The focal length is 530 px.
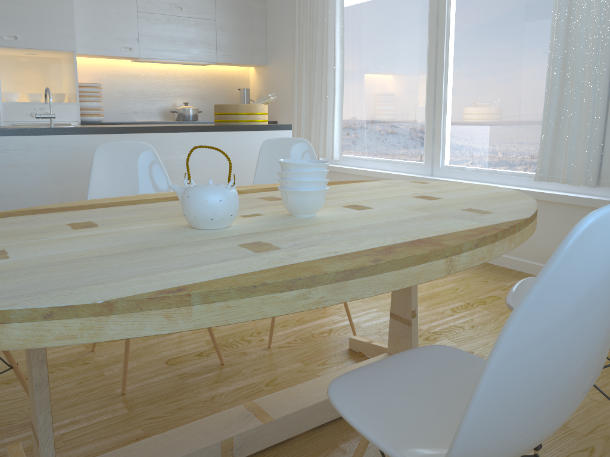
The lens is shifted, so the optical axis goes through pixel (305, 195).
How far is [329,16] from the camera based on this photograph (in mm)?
4691

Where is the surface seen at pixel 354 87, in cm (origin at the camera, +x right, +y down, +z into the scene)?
(44, -97, 477)

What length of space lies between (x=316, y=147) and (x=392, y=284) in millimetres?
3928

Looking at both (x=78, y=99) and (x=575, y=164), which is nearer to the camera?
(x=575, y=164)

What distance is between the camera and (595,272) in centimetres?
71

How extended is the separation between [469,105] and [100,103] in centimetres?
331

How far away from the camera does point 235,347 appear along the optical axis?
7.62 feet

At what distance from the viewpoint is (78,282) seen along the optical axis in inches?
36.1

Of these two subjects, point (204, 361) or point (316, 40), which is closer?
point (204, 361)

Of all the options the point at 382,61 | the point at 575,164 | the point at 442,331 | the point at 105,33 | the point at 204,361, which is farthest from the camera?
the point at 105,33

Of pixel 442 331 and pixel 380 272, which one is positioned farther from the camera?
pixel 442 331

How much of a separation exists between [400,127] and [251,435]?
321cm

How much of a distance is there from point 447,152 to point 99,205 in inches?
114

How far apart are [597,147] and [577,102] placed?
0.28 metres

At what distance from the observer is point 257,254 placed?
110cm

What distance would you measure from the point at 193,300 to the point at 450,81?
3.43 meters

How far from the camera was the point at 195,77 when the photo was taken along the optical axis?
18.7ft

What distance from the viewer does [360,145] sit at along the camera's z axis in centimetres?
478

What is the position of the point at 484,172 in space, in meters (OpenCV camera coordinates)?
(1.26, -0.16, 3.71)

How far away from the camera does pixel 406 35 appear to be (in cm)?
421

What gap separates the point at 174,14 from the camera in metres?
5.10

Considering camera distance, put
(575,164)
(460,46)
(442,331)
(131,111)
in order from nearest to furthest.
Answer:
(442,331), (575,164), (460,46), (131,111)

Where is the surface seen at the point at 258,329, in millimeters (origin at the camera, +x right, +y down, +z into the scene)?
(-221, 642, 2523)
